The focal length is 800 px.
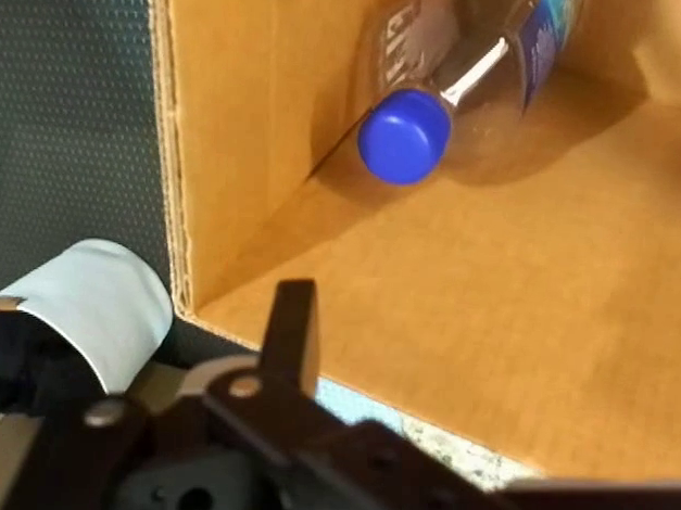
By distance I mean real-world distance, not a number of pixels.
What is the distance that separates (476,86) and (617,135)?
11.9cm

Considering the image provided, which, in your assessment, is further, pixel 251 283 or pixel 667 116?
pixel 667 116

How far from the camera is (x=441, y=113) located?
0.281m

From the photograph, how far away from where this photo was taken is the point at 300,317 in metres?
0.140

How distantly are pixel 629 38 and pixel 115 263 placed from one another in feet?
6.181

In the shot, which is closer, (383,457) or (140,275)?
(383,457)

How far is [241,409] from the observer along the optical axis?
112 mm

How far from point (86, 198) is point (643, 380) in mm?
1987

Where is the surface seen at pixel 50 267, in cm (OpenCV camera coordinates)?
(-73.8, 3.1, 208.7)

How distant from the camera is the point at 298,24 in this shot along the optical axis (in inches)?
10.36

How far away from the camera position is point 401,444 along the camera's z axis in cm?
9.6

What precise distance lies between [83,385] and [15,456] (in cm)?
22.7

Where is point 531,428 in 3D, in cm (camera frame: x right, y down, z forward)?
(5.8, 5.2, 23.9)

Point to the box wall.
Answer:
[232, 116]

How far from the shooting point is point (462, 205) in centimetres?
32.1

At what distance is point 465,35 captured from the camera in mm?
308

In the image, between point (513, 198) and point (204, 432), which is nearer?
point (204, 432)

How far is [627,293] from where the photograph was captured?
29.0 centimetres
